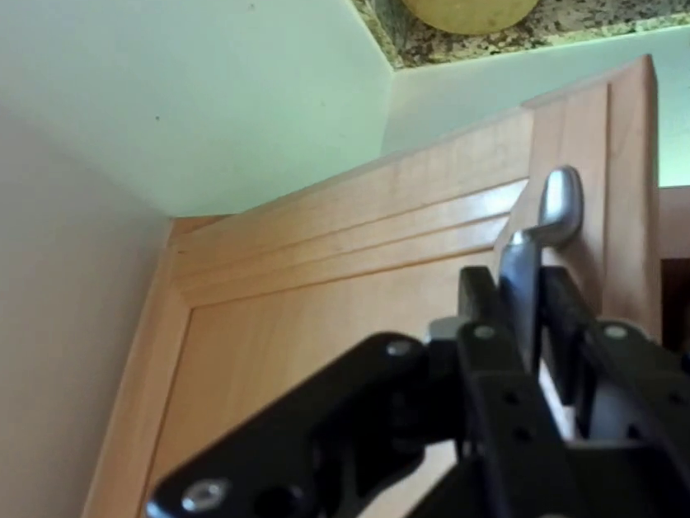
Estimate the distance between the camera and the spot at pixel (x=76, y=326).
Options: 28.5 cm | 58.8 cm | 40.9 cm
40.9 cm
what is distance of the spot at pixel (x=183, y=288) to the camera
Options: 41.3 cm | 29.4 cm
41.3 cm
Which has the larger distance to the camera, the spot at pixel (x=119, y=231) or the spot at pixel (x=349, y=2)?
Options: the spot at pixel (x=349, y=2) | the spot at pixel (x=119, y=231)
the spot at pixel (x=349, y=2)
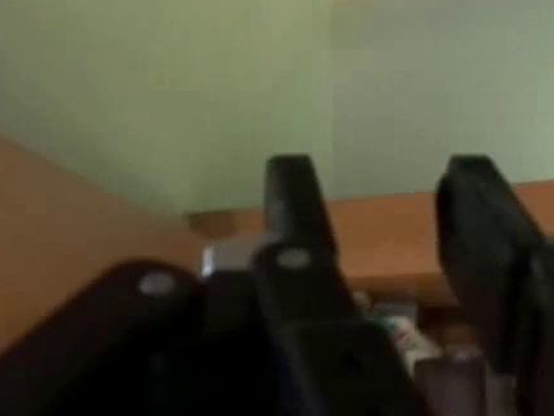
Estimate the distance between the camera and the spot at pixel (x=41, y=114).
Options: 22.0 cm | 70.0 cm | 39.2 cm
39.2 cm
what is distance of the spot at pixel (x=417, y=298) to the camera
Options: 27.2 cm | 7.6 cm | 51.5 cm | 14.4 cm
51.5 cm
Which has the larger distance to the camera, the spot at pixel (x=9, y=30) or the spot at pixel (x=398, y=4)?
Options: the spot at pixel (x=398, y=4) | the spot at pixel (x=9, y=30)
the spot at pixel (x=398, y=4)
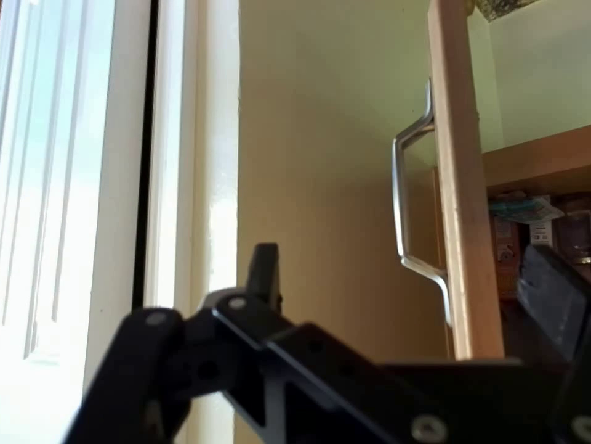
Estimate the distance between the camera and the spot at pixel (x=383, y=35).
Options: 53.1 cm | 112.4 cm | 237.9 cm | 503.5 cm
53.1 cm
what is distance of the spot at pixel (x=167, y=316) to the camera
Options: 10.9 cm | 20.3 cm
10.9 cm
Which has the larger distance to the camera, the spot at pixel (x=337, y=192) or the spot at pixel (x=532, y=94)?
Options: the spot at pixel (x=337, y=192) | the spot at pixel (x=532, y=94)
the spot at pixel (x=532, y=94)
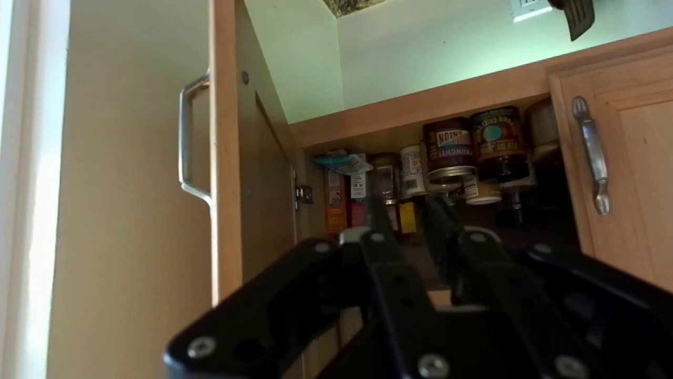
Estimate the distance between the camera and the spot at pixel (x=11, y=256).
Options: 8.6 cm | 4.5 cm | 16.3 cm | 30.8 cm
30.8 cm
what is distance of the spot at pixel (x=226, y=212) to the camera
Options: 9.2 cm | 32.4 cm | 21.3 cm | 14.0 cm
21.3 cm
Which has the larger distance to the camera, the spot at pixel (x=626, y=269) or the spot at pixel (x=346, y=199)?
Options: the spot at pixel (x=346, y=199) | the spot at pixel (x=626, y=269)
the spot at pixel (x=346, y=199)
